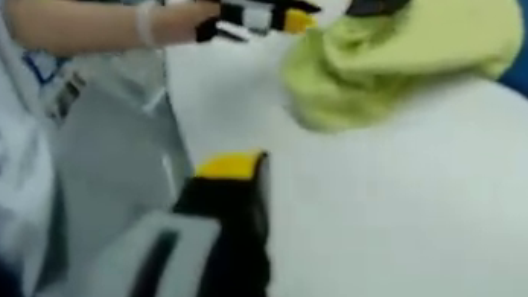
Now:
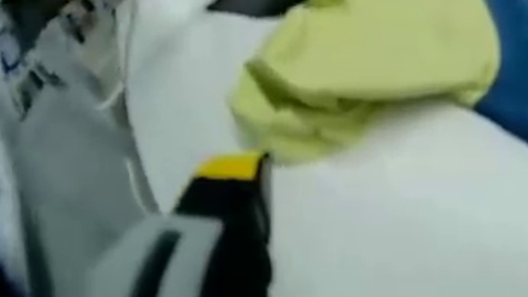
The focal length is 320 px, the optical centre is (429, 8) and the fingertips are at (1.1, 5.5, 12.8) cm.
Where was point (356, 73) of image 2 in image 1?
[391, 52]
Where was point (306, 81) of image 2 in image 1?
[345, 59]
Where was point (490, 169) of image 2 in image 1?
[514, 134]
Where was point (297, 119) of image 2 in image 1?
[337, 92]
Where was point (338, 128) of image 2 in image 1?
[373, 101]
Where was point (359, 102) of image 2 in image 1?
[394, 77]
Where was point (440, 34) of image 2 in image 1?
[467, 16]
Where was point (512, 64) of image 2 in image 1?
out of view
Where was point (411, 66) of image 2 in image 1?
[441, 43]
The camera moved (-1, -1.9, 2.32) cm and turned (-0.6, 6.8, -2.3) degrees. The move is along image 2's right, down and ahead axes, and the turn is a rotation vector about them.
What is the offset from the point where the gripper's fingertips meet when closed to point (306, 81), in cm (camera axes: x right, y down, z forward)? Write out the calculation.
Match in image 1: (345, 59)
Lens distortion: too large to triangulate
Depth by eye: about 24.0 cm
Right of the camera: about -9.9 cm
Down from the camera: about 5.9 cm
From the fingertips = (right, down, depth) - fingertips = (-9.9, 5.9, 24.0) - (1.1, 5.5, 12.8) = (-11.0, 0.4, 11.2) cm
Between the fingers? no
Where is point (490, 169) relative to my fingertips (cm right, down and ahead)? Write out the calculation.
Match in image 1: (514, 134)
Lens distortion: too large to triangulate
Depth by eye: about 19.6 cm
Right of the camera: about 4.2 cm
Down from the camera: about 11.0 cm
From the fingertips = (right, down, depth) - fingertips = (4.2, 11.0, 19.6) - (1.1, 5.5, 12.8) = (3.1, 5.5, 6.8) cm
Between the fingers? no
